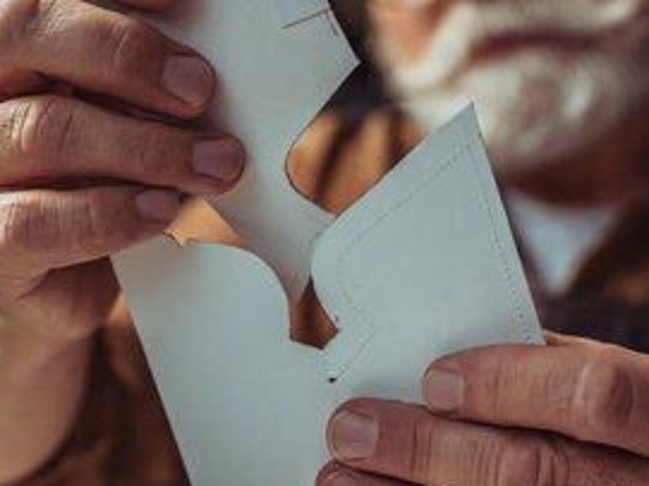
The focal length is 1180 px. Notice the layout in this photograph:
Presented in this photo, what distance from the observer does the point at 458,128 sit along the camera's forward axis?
36 centimetres

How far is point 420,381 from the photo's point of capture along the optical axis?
0.38 m

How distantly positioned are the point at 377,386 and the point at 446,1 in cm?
28

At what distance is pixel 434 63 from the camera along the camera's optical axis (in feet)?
2.17

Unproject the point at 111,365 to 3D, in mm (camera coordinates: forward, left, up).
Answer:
(642, 117, -67)

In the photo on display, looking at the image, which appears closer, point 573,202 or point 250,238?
point 250,238

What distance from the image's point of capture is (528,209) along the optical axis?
3.07 feet

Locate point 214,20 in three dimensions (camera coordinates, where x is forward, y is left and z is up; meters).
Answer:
(0.37, 0.03, 0.07)

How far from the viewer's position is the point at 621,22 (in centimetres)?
76

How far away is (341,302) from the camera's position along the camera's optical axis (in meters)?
0.38

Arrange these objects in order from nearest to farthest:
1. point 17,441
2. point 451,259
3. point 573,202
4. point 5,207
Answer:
point 451,259 < point 5,207 < point 17,441 < point 573,202

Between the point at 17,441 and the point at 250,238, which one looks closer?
the point at 250,238

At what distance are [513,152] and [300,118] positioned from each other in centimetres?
41

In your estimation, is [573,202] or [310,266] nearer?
[310,266]

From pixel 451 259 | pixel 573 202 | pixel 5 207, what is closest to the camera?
pixel 451 259

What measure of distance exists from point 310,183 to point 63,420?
0.37 metres

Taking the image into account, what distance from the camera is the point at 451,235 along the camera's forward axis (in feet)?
1.18

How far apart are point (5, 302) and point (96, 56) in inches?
7.2

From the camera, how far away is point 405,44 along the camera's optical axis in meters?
0.68

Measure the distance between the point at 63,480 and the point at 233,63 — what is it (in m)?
0.50

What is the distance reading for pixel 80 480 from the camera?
0.81 meters

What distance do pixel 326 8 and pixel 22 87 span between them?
129 mm

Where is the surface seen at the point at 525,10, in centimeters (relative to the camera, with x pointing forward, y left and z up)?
(61, -10, 12)
